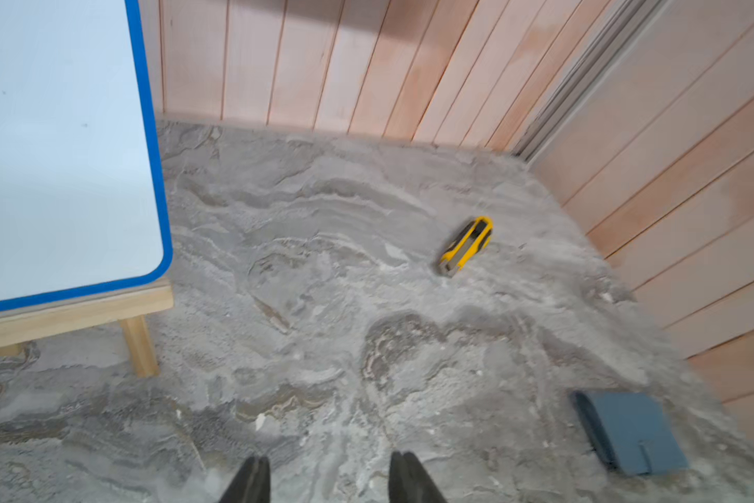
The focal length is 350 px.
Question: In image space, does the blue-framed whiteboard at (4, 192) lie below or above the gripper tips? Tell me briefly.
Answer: The blue-framed whiteboard at (4, 192) appears above the gripper tips in the frame.

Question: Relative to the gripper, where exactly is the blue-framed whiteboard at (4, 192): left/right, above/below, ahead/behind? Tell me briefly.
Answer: You'd move 6.1 inches to the left, 1.7 inches up and 4.0 inches forward.

